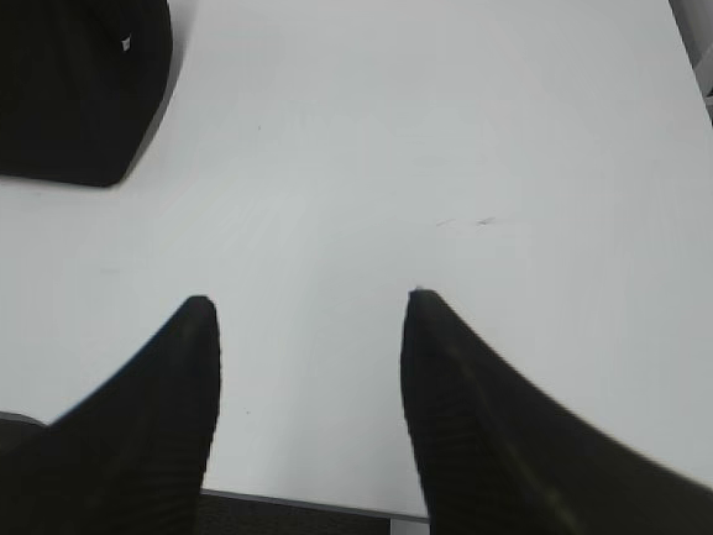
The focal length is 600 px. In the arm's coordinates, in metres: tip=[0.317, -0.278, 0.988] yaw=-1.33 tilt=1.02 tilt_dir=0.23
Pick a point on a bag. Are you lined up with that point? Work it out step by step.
Bag: at (47, 53)
Where the gripper would land if lowered vertically: (298, 515)
Offset right in the image ≈ -0.142 m
Offset up in the image ≈ 0.224 m
Image right, in the arm's axes = (cos(yaw), sin(yaw)) = (cos(-1.33), sin(-1.33)) = (0.238, -0.971)
Image up, in the arm's axes = (-sin(yaw), cos(yaw)) = (0.971, 0.238)
Move = offset right × image right + offset up × image up = -0.142 × (0.238, -0.971) + 0.224 × (0.971, 0.238) = (0.184, 0.191) m
New position = tip + move = (0.317, -0.278) + (0.184, 0.191) = (0.501, -0.087) m
Distance to move = √(0.184² + 0.191²) = 0.265 m
Lined up (within 0.02 m)? 0.265 ≥ 0.02, so no
